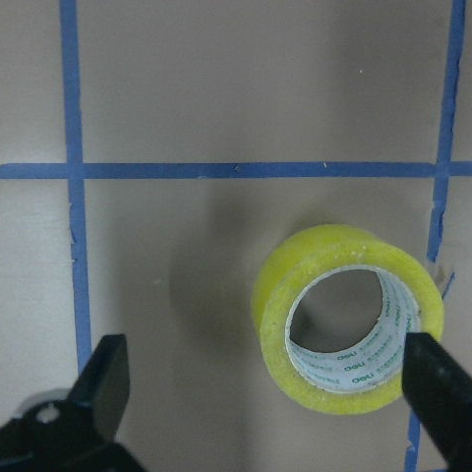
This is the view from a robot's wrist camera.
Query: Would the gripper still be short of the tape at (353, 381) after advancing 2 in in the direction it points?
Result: Yes.
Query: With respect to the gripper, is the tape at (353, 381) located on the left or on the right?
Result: Right.
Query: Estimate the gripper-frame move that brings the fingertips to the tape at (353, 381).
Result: Right 2.5 in, down 3.1 in, forward 4.6 in.
